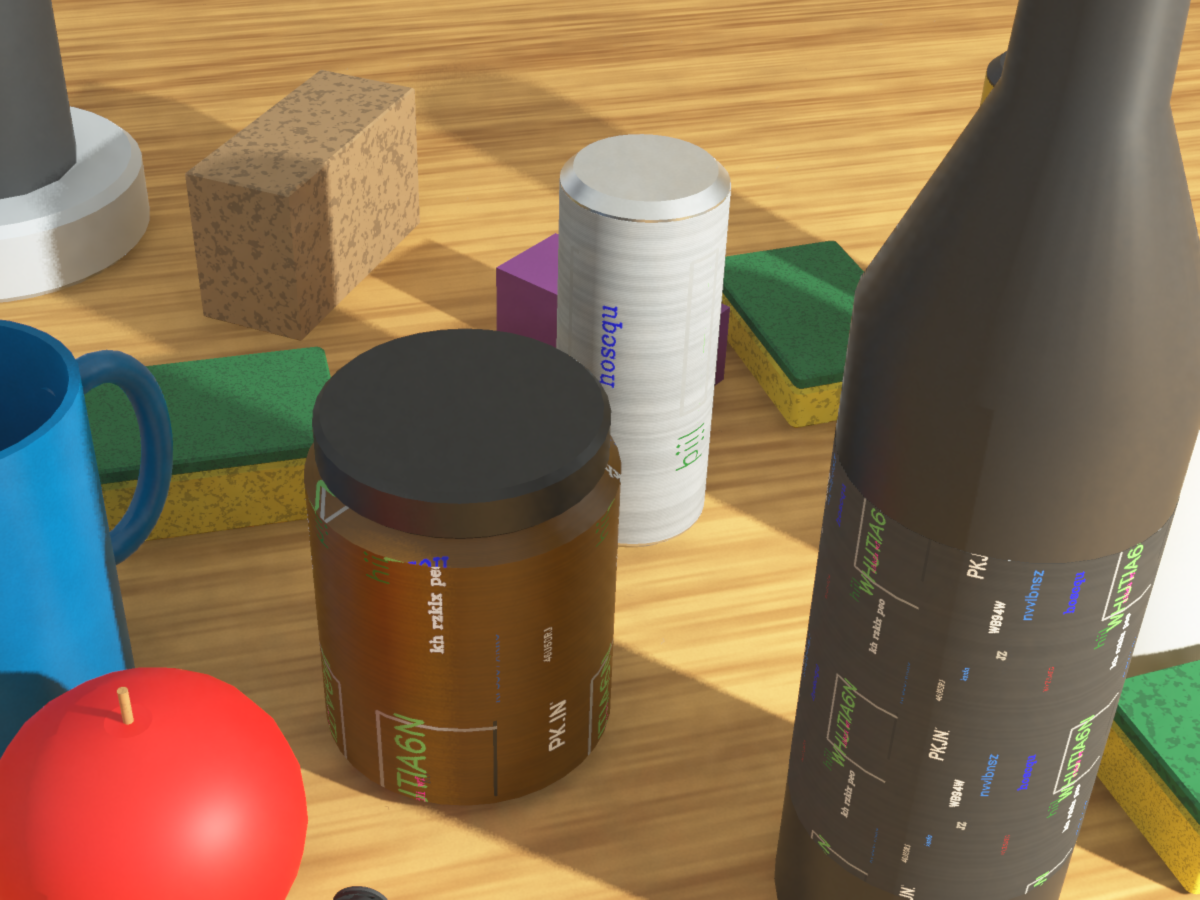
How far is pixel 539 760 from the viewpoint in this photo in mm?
473

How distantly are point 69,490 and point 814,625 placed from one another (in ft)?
0.667

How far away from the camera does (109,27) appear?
923mm

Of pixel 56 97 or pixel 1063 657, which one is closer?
pixel 1063 657

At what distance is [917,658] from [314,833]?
0.194 m

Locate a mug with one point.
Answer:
(65, 519)

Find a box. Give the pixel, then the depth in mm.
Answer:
[304,203], 649 mm

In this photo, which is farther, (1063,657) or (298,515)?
(298,515)

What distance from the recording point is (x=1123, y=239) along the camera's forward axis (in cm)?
31.5

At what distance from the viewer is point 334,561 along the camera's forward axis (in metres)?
0.440

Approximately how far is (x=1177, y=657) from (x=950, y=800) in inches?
6.68

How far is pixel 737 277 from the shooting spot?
678mm

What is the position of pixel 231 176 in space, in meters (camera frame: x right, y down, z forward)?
(-0.142, -0.106, 0.646)

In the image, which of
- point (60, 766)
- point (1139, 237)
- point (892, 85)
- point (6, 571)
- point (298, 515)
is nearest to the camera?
point (1139, 237)

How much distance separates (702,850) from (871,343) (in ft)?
0.618

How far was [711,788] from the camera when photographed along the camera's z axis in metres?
0.491

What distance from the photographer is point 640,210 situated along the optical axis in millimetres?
498

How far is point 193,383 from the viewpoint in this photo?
23.29 inches

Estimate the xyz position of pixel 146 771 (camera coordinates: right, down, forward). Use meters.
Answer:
(-0.107, 0.076, 0.395)
